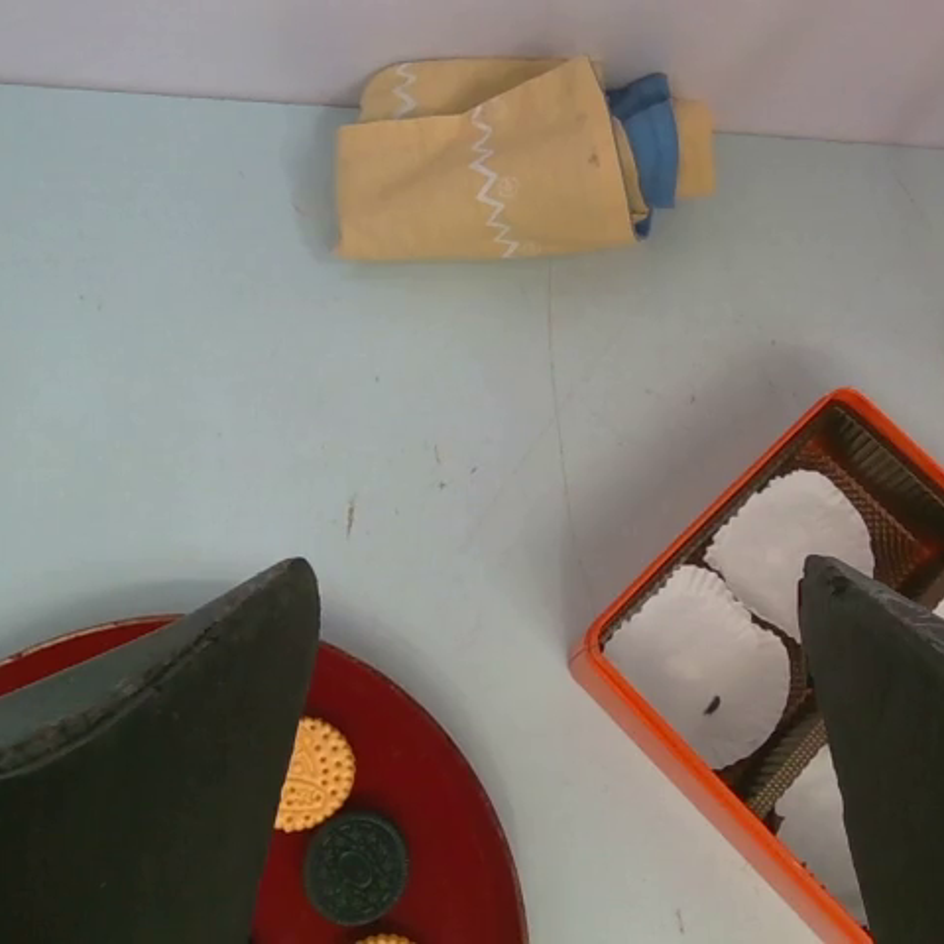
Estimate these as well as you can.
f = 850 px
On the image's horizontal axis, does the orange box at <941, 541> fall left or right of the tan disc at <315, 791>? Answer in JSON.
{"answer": "right"}
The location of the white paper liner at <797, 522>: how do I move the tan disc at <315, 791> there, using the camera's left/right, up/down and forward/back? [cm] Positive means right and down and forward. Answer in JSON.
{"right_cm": 23.4, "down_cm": -11.5, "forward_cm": 7.7}
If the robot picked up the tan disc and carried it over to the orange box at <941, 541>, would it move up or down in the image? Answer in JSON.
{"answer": "up"}
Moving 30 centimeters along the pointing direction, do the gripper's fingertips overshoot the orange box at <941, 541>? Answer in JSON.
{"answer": true}
